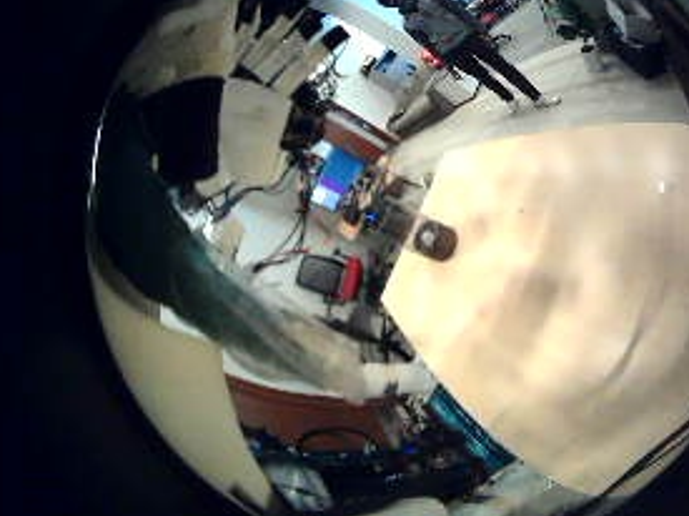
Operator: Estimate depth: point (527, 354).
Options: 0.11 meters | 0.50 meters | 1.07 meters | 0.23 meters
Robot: 0.23 meters
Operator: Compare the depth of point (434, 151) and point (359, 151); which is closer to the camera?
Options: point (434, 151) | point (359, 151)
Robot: point (434, 151)
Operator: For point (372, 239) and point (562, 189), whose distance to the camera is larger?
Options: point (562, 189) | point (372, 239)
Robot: point (372, 239)
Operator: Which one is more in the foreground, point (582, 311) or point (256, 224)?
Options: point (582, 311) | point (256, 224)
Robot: point (582, 311)
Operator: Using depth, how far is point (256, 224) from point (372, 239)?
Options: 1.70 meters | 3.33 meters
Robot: 1.70 meters
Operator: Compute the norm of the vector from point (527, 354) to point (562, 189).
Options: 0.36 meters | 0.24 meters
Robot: 0.36 meters
